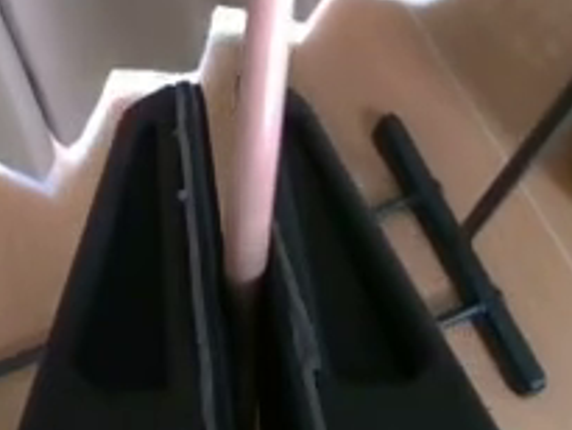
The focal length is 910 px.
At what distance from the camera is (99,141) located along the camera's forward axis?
1300 millimetres

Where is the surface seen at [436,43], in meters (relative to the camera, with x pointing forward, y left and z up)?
(1.403, -0.220, 0.259)

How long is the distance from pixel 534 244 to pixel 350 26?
1.356ft

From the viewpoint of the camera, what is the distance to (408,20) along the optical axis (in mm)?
1413

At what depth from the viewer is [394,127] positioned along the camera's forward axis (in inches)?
51.77

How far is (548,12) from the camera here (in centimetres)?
143.2

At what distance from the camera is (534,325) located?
1.26 metres

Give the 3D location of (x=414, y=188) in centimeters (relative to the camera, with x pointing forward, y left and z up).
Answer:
(128.4, -16.9, 3.8)

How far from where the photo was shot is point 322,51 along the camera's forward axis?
1386 mm

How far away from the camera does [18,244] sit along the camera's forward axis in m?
1.25

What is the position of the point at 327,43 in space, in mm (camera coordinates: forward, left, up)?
(1392, -60, 260)

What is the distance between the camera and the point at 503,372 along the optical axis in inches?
48.22

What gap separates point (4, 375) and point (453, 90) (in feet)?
2.46

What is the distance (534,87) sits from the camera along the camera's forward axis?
1.38 meters
